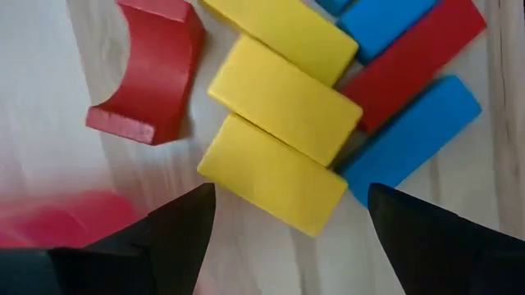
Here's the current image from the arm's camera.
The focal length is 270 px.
If a sheet were pulled sideways across the picture so it covered the yellow block at pixel column 250, row 163 before the red block at pixel column 390, row 81, which side would it come from, right or left?
Left
Working up from the photo's lower edge, would the yellow block at pixel column 250, row 163 be met sooner than the red block at pixel column 390, row 81?
Yes
If the red block at pixel column 390, row 81 and the yellow block at pixel column 250, row 163 traded places in a tray, with the red block at pixel column 390, row 81 moving to where the yellow block at pixel column 250, row 163 is, which way in the image would the red block at pixel column 390, row 81 move, right or left?
Left
